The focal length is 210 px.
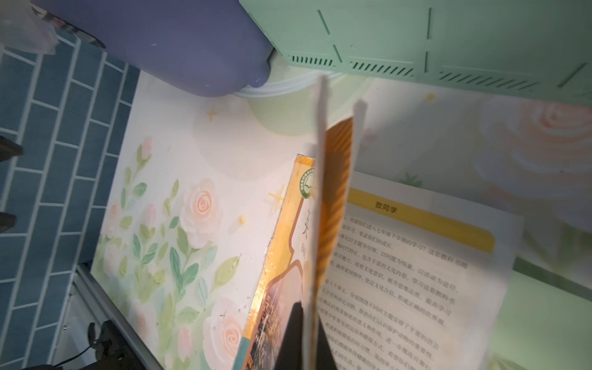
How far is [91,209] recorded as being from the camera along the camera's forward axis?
0.49 metres

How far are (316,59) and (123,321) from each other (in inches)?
20.40

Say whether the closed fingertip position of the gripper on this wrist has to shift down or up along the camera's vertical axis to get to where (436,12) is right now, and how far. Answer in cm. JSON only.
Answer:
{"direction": "up", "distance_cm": 14.9}

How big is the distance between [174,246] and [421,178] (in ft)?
1.16

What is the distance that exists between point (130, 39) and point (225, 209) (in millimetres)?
187

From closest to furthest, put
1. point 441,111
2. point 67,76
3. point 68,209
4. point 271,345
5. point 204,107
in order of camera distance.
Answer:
point 441,111, point 271,345, point 204,107, point 67,76, point 68,209

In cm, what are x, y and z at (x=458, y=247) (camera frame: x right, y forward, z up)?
(12.7, 16.2, -4.2)

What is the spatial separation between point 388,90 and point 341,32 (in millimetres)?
68

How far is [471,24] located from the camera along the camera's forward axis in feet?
0.40

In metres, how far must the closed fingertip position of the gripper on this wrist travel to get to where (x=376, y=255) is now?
0.12

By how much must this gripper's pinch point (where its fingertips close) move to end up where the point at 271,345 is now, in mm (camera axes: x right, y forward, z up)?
(-28, 124, -103)

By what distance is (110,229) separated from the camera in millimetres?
442

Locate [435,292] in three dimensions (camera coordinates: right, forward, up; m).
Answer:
(0.111, 0.165, -0.077)

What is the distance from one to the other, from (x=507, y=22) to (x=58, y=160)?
2.272ft

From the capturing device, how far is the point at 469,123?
0.554 feet

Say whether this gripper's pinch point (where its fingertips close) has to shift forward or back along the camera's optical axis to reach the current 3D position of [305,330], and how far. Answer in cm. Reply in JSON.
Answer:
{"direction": "back", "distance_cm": 2.1}

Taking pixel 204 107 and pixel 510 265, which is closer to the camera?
pixel 510 265

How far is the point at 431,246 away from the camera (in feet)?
0.56

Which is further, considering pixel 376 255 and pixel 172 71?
pixel 172 71

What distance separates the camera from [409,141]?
0.617 feet

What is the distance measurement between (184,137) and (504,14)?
0.38 m

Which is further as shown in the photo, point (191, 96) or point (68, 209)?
point (68, 209)

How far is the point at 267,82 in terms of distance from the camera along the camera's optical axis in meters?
0.28

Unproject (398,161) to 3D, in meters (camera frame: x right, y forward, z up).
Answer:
(0.093, 0.191, 0.024)

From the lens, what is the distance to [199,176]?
32.0 centimetres

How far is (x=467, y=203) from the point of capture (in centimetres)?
16.3

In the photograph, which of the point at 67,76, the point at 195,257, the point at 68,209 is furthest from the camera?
the point at 68,209
